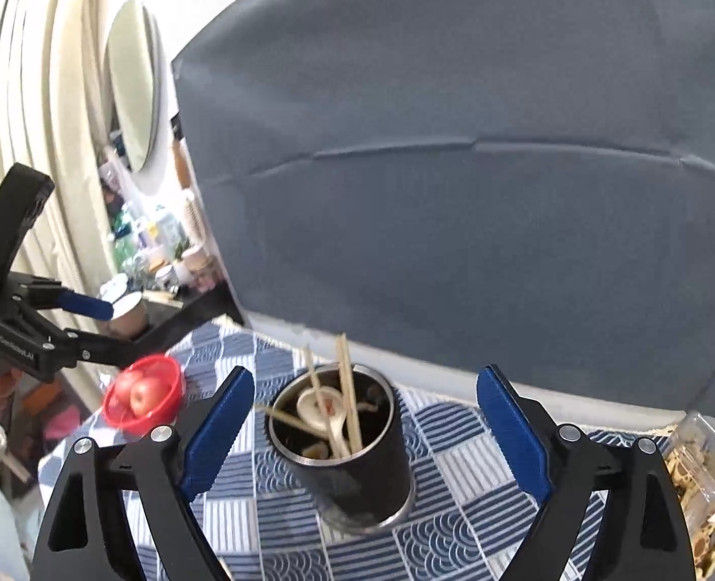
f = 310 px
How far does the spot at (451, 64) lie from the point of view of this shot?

roughly 22.8 centimetres

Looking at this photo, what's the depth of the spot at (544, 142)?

roughly 21.8 centimetres

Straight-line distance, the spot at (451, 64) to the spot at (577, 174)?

roughly 15.5 centimetres

